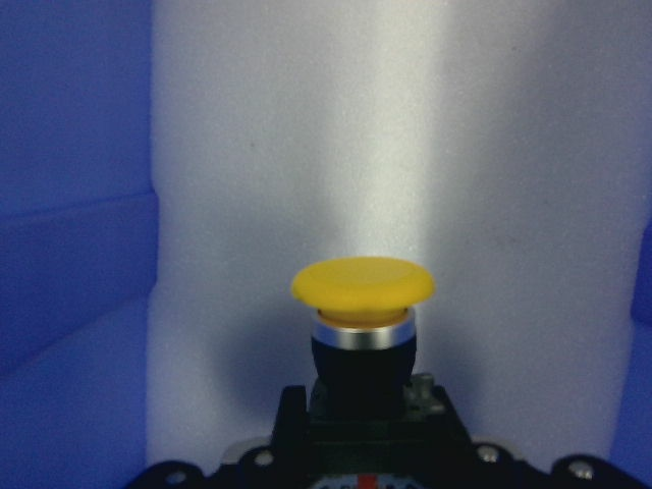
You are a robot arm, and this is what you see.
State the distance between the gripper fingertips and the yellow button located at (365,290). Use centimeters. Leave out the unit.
5.0
